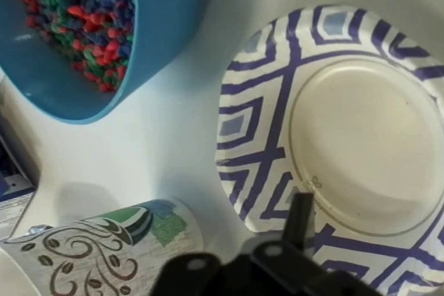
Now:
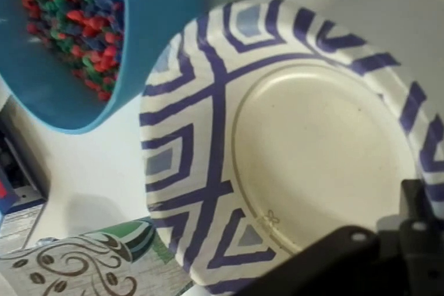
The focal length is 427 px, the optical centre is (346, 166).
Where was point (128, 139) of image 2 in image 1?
[127, 129]
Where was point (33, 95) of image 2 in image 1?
[33, 86]
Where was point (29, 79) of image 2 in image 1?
[29, 71]
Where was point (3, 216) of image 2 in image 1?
out of view
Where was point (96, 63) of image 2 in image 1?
[98, 56]
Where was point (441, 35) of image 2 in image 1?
[423, 37]
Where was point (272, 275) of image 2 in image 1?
on the gripper
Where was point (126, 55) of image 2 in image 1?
[134, 52]
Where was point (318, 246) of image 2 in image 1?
on the gripper
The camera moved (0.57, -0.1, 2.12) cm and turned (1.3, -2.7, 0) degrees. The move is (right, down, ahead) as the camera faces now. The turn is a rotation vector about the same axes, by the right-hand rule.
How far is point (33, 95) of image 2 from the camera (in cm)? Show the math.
Same point in image 1: (33, 86)
Lens distortion: small
Corrected for the turn = (33, 86) rotated by (-1.3, 2.7, 0) degrees = (64, 98)
Parallax in x = 64 - 33 = 31 px
Pixels from centre = 64 - 346 = -282 px
Depth = (focal length * move right - pixels from centre * move ahead) / parallax = (427 * 0.57 - (-282) * 2.12) / 31 = (243.39 - (-597.84)) / 31 = 841.23 / 31 = 27.1 cm
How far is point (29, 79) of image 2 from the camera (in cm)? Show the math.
Same point in image 1: (29, 71)
Lens distortion: small
Corrected for the turn = (29, 71) rotated by (-1.3, 2.7, 0) degrees = (61, 84)
Parallax in x = 61 - 29 = 32 px
Pixels from centre = 61 - 346 = -285 px
Depth = (focal length * move right - pixels from centre * move ahead) / parallax = (427 * 0.57 - (-285) * 2.12) / 32 = (243.39 - (-604.2)) / 32 = 847.59 / 32 = 26.5 cm
